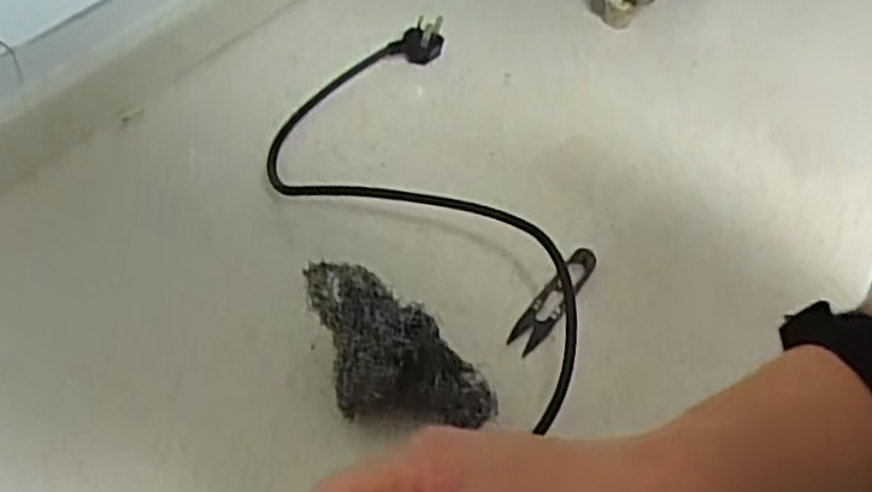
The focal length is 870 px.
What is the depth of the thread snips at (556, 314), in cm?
59.2
